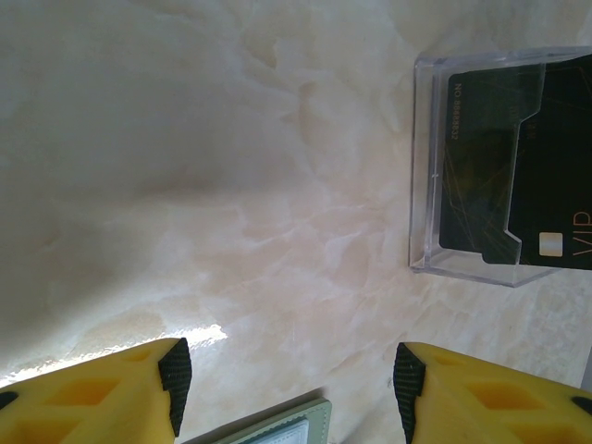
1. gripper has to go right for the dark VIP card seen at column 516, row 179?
yes
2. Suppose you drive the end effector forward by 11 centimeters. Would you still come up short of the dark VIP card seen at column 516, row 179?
no
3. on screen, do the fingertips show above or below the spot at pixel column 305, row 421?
above
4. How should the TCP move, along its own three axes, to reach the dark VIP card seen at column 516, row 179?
9.8 centimeters to the right; 2.0 centimeters up; 8.3 centimeters forward
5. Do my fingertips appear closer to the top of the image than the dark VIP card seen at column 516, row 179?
no
